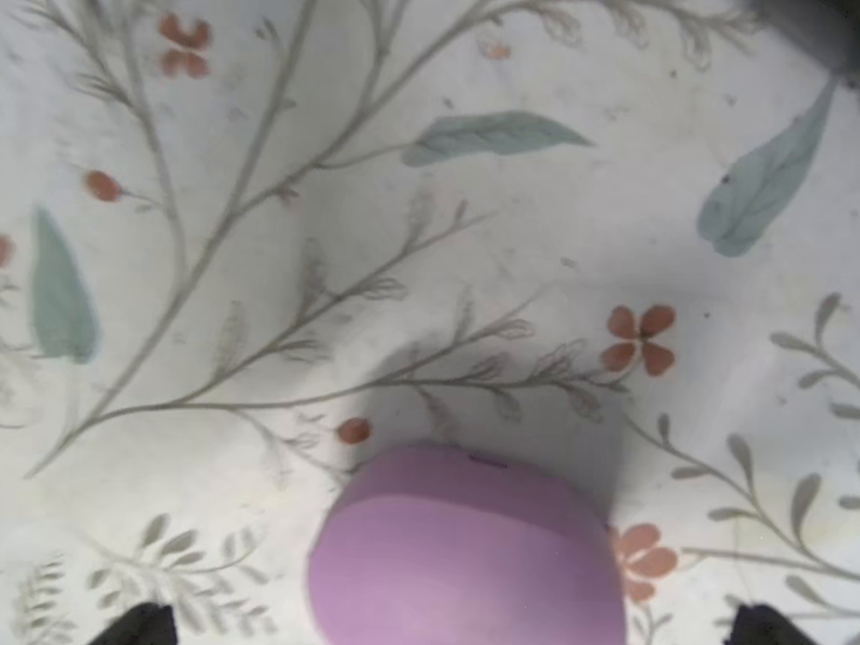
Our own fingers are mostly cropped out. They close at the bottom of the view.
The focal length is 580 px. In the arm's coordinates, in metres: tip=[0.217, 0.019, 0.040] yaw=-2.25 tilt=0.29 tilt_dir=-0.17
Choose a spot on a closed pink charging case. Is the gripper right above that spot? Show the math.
Closed pink charging case: at (468, 580)
Going straight down, the gripper lands at: (468, 605)
Gap right in the picture ≈ 0.000 m
Gap up in the picture ≈ 0.004 m
Picture right, in the arm's axes = (cos(yaw), sin(yaw)) = (cos(-2.25), sin(-2.25)) = (-0.628, -0.778)
Picture up, in the arm's axes = (-sin(yaw), cos(yaw)) = (0.778, -0.628)
Move = gap right · picture right + gap up · picture up = 0.000 · (-0.628, -0.778) + 0.004 · (0.778, -0.628) = (0.003, -0.003) m
Goal = tip + move = (0.217, 0.019) + (0.003, -0.003) = (0.220, 0.016) m
Length of the move = √(0.003² + (-0.003)²) = 0.004 m
Lined up (within 0.02 m)? 0.004 < 0.02, so yes
